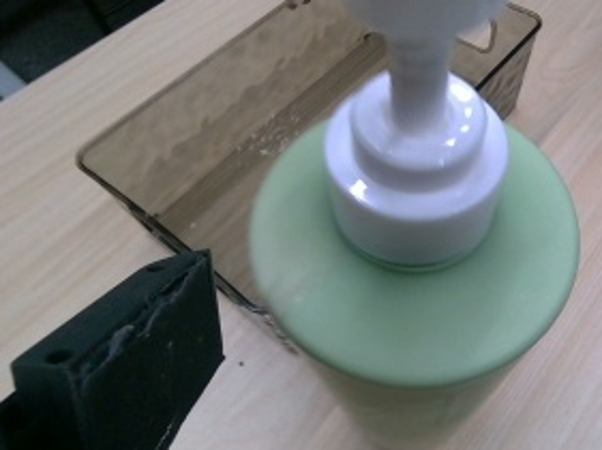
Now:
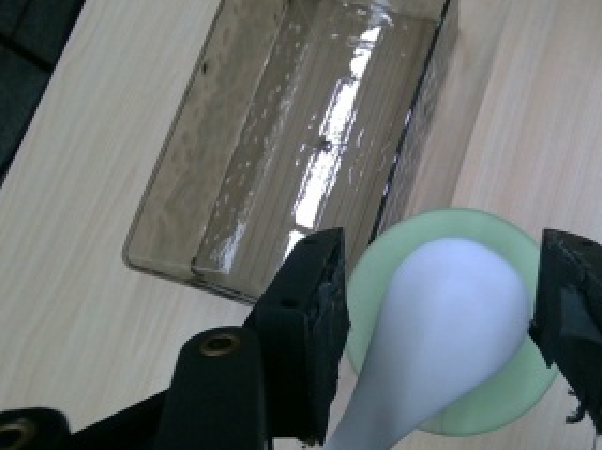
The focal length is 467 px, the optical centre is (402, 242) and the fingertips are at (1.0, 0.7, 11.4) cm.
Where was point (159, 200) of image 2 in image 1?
[153, 125]
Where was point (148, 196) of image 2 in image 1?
[143, 111]
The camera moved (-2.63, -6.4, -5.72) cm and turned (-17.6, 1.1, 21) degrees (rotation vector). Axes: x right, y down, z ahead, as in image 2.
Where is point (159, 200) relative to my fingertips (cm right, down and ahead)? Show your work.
Same point in image 1: (153, 125)
Lens distortion: small
With the camera's turn undone = (153, 125) rotated by (17.6, -1.1, -21) degrees = (59, 73)
Shift in y = 73 - 200 = -127 px
Pixels from centre = 73 - 242 = -169 px
Depth = (focal length * move down - pixels from centre * move ahead) / shift = (467 * (-6.4) - (-169) * (-5.72)) / (-127) = (-2988.8 - 966.68) / (-127) = -3955.48 / (-127) = 31.1 cm
Right of the camera ≈ -16.3 cm
Down from the camera ≈ -2.8 cm
From the fingertips = (right, down, depth) - fingertips = (-16.3, -2.8, 31.1) - (1.0, 0.7, 11.4) = (-17.3, -3.5, 19.7) cm
Would closing now pinch that exact spot? no
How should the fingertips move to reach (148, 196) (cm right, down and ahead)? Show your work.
Same point in image 1: (143, 111)
Lens distortion: small
With the camera's turn undone = (143, 111) rotated by (17.6, -1.1, -21) degrees = (40, 62)
Shift in y = 62 - 196 = -134 px
Pixels from centre = 62 - 242 = -180 px
Depth = (focal length * move down - pixels from centre * move ahead) / shift = (467 * (-6.4) - (-180) * (-5.72)) / (-134) = (-2988.8 - 1029.6) / (-134) = -4018.4 / (-134) = 30.0 cm
Right of the camera ≈ -16.5 cm
Down from the camera ≈ -3.0 cm
From the fingertips = (right, down, depth) - fingertips = (-16.5, -3.0, 30.0) - (1.0, 0.7, 11.4) = (-17.5, -3.7, 18.6) cm
Would closing now pinch that exact spot? no
